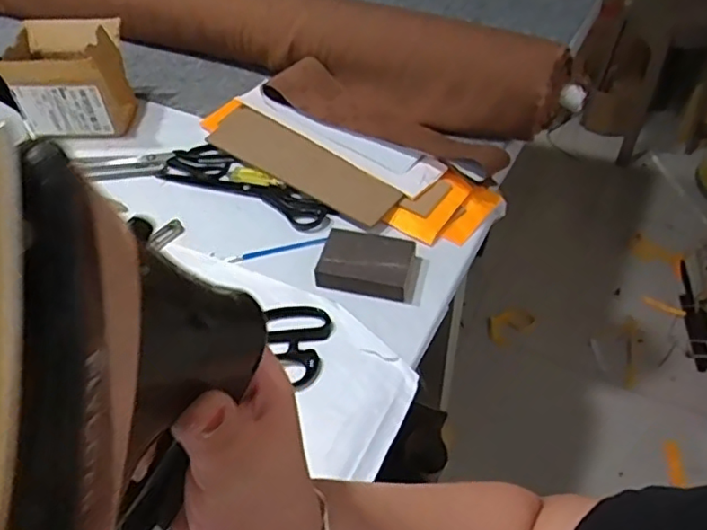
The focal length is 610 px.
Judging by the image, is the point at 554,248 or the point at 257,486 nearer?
the point at 257,486

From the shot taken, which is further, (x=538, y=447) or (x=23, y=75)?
(x=538, y=447)

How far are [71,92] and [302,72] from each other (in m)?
0.299

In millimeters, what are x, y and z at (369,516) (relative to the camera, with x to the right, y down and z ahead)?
(8, 130, 312)

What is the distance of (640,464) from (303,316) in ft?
3.459

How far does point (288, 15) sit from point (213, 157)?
236mm

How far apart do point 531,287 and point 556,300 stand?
0.072m

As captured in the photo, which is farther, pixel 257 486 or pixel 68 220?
pixel 257 486

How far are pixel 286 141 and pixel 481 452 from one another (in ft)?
2.955

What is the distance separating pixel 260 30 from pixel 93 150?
11.30 inches

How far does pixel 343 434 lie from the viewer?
1.768 ft

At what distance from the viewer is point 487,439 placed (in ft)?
4.507

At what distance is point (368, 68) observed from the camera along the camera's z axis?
0.828 m

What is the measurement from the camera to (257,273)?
0.662 m

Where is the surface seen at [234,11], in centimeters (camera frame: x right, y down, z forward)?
(-17.1, -36.6, 87.9)

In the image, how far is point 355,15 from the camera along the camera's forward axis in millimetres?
831

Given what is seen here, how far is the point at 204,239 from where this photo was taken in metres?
0.700

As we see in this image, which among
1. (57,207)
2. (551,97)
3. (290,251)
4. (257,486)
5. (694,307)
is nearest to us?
(57,207)

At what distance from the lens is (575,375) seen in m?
1.399

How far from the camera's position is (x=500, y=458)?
1.359 meters

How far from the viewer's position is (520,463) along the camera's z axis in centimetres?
135.1

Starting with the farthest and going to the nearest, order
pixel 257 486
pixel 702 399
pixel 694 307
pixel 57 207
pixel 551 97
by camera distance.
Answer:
pixel 694 307 → pixel 702 399 → pixel 551 97 → pixel 257 486 → pixel 57 207

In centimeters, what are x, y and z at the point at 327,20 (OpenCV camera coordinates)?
(-3.6, -34.0, 84.2)
